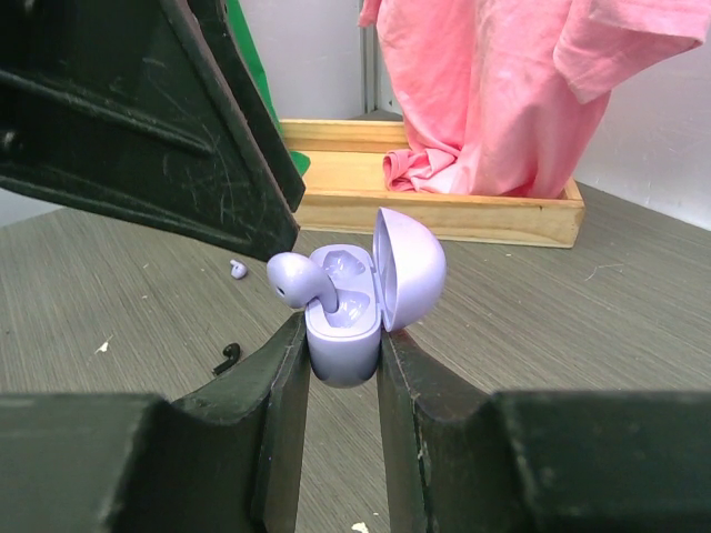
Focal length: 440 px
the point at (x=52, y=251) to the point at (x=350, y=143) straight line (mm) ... 432
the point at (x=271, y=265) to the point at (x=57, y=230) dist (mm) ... 566
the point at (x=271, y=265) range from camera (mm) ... 120
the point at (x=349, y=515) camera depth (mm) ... 272
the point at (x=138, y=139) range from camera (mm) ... 106
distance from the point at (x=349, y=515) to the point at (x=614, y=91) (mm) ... 572
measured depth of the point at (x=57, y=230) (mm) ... 558
